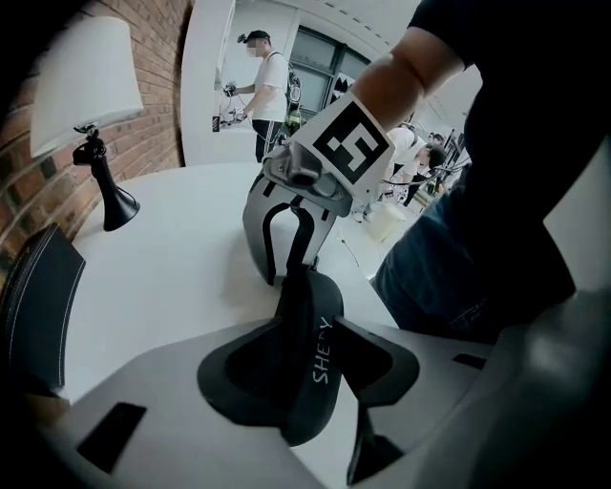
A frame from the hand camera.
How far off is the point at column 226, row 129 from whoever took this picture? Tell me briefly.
Close to 89.5 cm.
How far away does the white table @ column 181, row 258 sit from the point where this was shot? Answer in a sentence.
Its depth is about 16.9 cm.
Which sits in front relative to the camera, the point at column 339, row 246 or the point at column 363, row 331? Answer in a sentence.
That's the point at column 363, row 331.
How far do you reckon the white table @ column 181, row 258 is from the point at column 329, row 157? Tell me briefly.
~22.4 cm
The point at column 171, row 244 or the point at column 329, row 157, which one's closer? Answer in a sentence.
The point at column 329, row 157 is closest.
